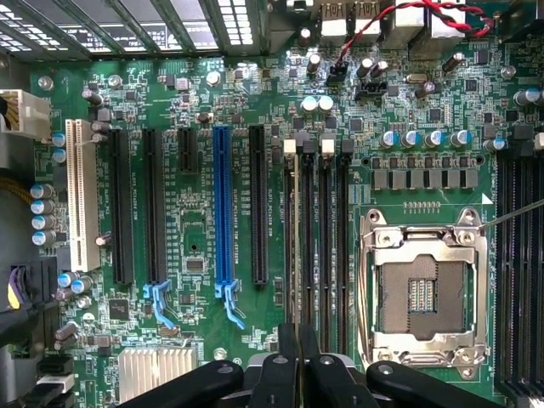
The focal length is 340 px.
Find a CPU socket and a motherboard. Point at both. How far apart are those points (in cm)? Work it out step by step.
CPU socket: at (422, 282), depth ≈ 19.7 cm
Motherboard: at (225, 199), depth ≈ 19.3 cm
Gap in the image plane ≈ 12.6 cm
Depth gap = 19.7 - 19.3 = 0.4 cm
Total distance = √(gap in the image plane² + depth gap²) = √(12.6² + 0.4²) = 12.6 cm
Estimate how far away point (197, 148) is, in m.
0.199
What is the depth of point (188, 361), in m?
0.199
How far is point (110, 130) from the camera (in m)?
0.190
